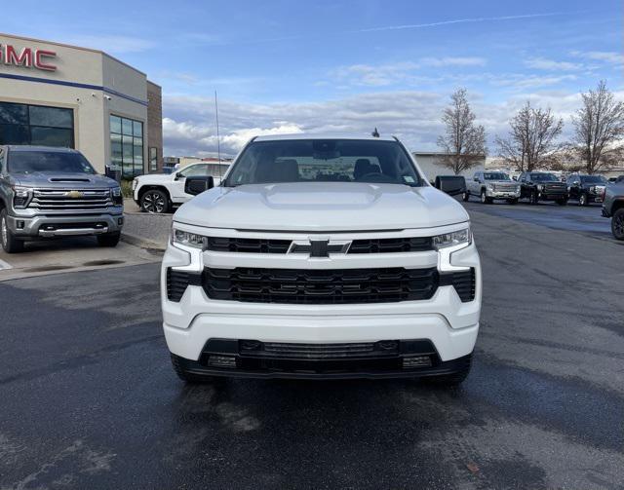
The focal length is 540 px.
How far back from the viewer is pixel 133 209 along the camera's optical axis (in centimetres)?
1839

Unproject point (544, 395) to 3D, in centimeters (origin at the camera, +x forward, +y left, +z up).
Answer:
(393, -168, -109)

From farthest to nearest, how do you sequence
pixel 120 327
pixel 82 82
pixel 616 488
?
1. pixel 82 82
2. pixel 120 327
3. pixel 616 488

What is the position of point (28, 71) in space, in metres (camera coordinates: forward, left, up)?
(23.64, 12.33, 7.56)

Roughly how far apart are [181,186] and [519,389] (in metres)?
14.6

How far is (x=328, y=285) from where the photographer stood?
313 cm

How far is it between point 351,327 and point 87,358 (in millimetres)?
2737

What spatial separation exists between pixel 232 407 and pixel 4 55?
24.6 metres

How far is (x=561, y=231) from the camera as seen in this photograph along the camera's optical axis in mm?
16141

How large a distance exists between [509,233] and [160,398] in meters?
13.4

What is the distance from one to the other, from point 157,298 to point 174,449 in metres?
3.97

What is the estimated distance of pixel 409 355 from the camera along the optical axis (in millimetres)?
3127

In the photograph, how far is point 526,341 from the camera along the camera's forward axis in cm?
521

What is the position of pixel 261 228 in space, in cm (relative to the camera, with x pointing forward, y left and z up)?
(315, 29, 10)

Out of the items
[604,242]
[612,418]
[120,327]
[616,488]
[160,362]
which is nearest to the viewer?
[616,488]

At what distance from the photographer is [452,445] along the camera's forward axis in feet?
10.4

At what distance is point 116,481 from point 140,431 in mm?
552

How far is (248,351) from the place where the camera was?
313cm

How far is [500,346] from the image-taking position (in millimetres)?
5043

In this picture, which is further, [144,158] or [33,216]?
[144,158]

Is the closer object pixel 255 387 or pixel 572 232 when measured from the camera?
pixel 255 387

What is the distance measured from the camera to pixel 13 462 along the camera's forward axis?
298 cm

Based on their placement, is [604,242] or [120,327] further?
[604,242]
